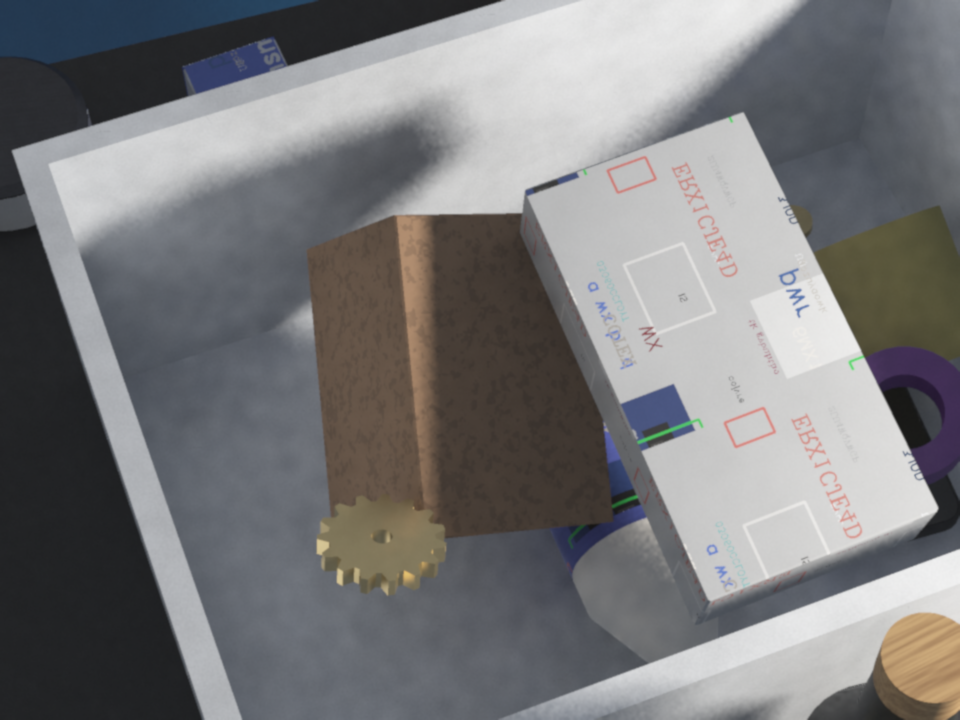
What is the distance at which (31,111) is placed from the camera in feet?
3.32

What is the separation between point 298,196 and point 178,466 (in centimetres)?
13.7

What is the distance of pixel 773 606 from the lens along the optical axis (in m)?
0.91

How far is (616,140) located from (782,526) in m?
0.26

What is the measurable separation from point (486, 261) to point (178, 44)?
0.32 meters

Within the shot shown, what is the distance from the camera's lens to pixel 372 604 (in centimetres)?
91.4

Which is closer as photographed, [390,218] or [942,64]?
[390,218]

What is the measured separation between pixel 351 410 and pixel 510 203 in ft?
0.54

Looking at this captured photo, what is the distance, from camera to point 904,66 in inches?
37.88

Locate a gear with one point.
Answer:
(381,544)

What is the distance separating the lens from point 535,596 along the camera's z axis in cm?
91.5

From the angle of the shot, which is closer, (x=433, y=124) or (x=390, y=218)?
(x=390, y=218)

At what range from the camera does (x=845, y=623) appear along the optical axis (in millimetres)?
726

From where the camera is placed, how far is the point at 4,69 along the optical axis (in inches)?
40.37

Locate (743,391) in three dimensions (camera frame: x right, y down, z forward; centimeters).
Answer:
(9.6, 1.1, 77.7)

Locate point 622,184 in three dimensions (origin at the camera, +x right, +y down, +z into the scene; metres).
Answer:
(0.054, -0.066, 0.804)

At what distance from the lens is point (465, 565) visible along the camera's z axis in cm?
92.3
